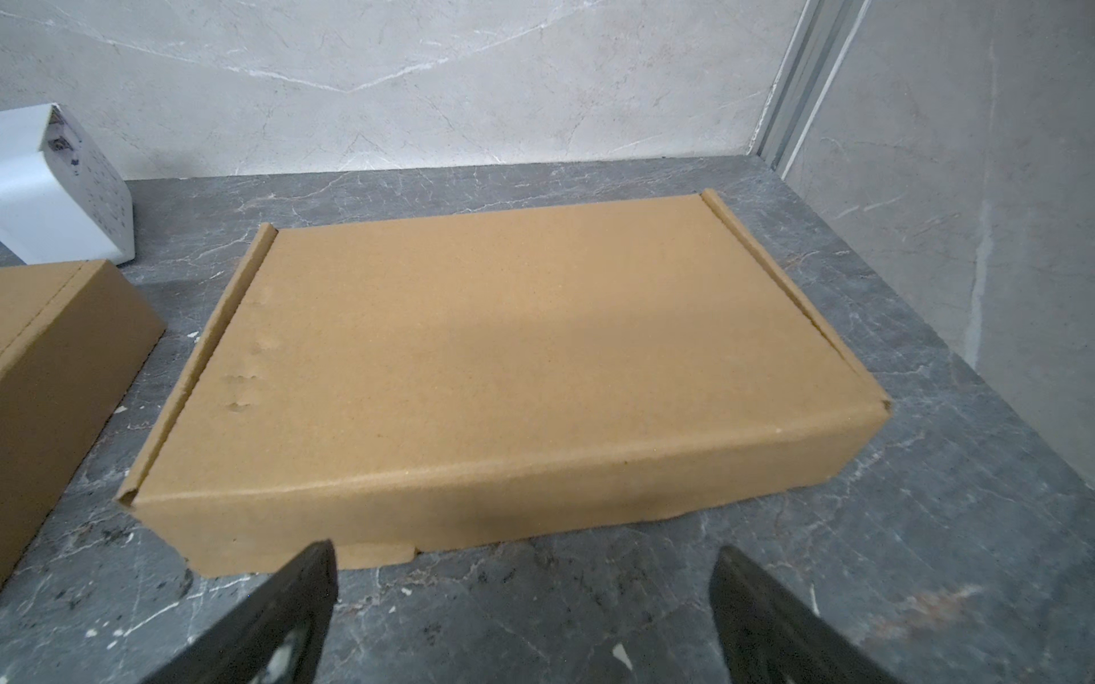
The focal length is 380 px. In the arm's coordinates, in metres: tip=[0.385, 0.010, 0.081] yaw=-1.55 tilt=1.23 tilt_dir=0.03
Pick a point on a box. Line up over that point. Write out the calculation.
Box: pixel (473, 378)
Going straight down, the gripper lands at: (519, 623)
Gap right in the picture: about -0.019 m
Gap up in the picture: about 0.068 m
Picture right, in the arm's axes = (cos(yaw), sin(yaw)) = (cos(-1.55), sin(-1.55)) = (0.021, -1.000)
Picture up, in the arm's axes = (-sin(yaw), cos(yaw)) = (1.000, 0.021)
Move = gap right * picture right + gap up * picture up = -0.019 * (0.021, -1.000) + 0.068 * (1.000, 0.021) = (0.068, 0.020) m
New position = tip + move = (0.385, 0.010) + (0.068, 0.020) = (0.453, 0.030) m
Distance to move = sqrt(0.068^2 + 0.020^2) = 0.071 m
Already lined up (within 0.02 m)? 0.071 >= 0.02, so no
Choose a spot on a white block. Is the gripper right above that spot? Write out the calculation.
White block: pixel (66, 203)
Going straight down, the gripper lands at: (519, 623)
Gap right in the picture: about -0.294 m
Gap up in the picture: about 0.206 m
Picture right, in the arm's axes = (cos(yaw), sin(yaw)) = (cos(-1.55), sin(-1.55)) = (0.021, -1.000)
Picture up, in the arm's axes = (-sin(yaw), cos(yaw)) = (1.000, 0.021)
Move = gap right * picture right + gap up * picture up = -0.294 * (0.021, -1.000) + 0.206 * (1.000, 0.021) = (0.200, 0.298) m
New position = tip + move = (0.385, 0.010) + (0.200, 0.298) = (0.585, 0.308) m
Distance to move = sqrt(0.200^2 + 0.298^2) = 0.359 m
Lined up (within 0.02 m)? 0.359 >= 0.02, so no
